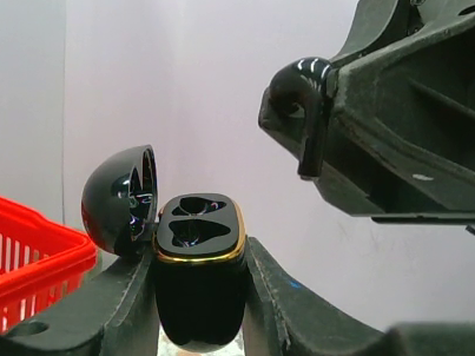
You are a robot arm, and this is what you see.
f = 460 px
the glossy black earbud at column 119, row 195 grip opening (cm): 2.1
